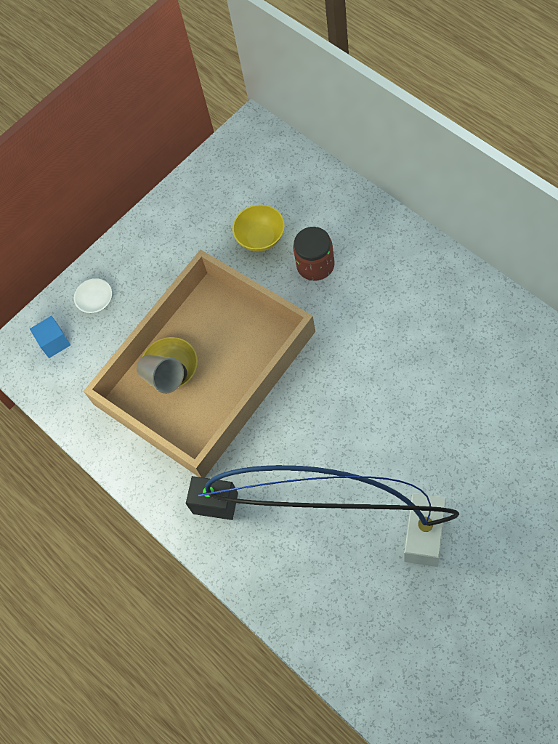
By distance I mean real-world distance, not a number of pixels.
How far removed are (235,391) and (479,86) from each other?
1.617 meters

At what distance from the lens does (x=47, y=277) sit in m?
2.605

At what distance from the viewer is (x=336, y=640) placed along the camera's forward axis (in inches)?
72.38

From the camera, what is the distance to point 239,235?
2198mm

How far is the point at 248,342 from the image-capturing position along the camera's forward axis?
2108mm

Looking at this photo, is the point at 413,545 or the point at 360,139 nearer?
the point at 413,545

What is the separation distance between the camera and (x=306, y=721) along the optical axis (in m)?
2.421

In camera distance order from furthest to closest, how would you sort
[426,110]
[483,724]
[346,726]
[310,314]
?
[346,726]
[310,314]
[426,110]
[483,724]

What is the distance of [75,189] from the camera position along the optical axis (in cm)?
246.5

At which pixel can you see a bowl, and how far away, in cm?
(258, 227), 222.1 cm

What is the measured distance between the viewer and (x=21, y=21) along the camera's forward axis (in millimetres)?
3478

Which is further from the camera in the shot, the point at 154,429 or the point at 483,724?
the point at 154,429

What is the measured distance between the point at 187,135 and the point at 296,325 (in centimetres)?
84.8

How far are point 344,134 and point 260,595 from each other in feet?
3.315

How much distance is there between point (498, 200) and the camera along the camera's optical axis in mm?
1905

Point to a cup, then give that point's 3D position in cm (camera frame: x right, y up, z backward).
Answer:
(160,372), at (-24.8, -0.1, -205.6)

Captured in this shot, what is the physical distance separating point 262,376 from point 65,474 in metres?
0.995

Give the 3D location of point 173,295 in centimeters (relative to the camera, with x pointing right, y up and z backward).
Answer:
(-22.7, 16.5, -210.8)

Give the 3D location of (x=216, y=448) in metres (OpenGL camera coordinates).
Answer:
(-0.125, -0.154, -1.969)
